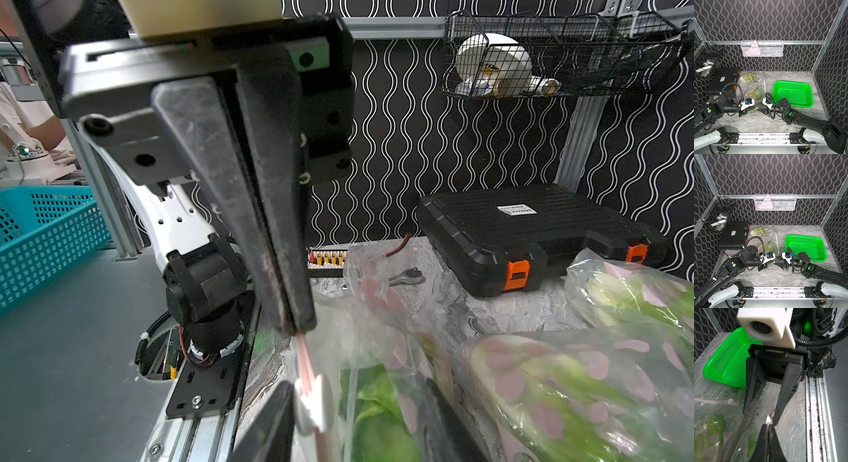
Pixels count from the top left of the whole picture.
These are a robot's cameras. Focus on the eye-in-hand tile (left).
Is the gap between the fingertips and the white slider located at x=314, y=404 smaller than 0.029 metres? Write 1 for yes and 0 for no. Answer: 1
